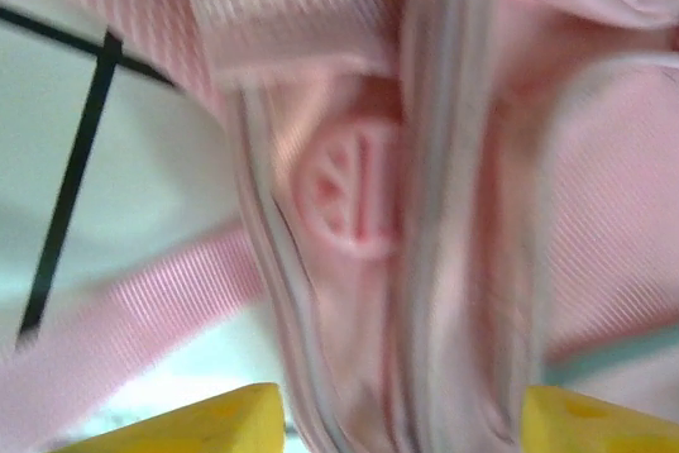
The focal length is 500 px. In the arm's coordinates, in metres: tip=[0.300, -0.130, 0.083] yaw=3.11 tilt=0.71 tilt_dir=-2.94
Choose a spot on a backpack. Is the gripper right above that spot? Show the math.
Backpack: pixel (511, 134)
Going straight down, the gripper lands at: (233, 281)
Offset right in the image ≈ 0.062 m
Offset up in the image ≈ 0.043 m
Image right, in the arm's axes = (cos(yaw), sin(yaw)) = (cos(3.11), sin(3.11)) = (-1.000, 0.032)
Image up, in the arm's axes = (-sin(yaw), cos(yaw)) = (-0.032, -1.000)
Move = offset right * image right + offset up * image up = 0.062 * (-1.000, 0.032) + 0.043 * (-0.032, -1.000) = (-0.063, -0.041) m
Goal = tip + move = (0.300, -0.130) + (-0.063, -0.041) = (0.237, -0.171) m
Distance to move = sqrt((-0.063)^2 + (-0.041)^2) = 0.075 m
Lined up (within 0.02 m)? 0.075 >= 0.02, so no
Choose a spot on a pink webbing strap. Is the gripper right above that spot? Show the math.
Pink webbing strap: pixel (61, 376)
Going straight down, the gripper lands at: (233, 281)
Offset right in the image ≈ -0.048 m
Offset up in the image ≈ -0.015 m
Image right, in the arm's axes = (cos(yaw), sin(yaw)) = (cos(3.11), sin(3.11)) = (-1.000, 0.032)
Image up, in the arm's axes = (-sin(yaw), cos(yaw)) = (-0.032, -1.000)
Move = offset right * image right + offset up * image up = -0.048 * (-1.000, 0.032) + (-0.015) * (-0.032, -1.000) = (0.048, 0.013) m
Goal = tip + move = (0.300, -0.130) + (0.048, 0.013) = (0.348, -0.117) m
Distance to move = sqrt(0.048^2 + 0.013^2) = 0.050 m
Lined up (within 0.02 m)? 0.050 >= 0.02, so no
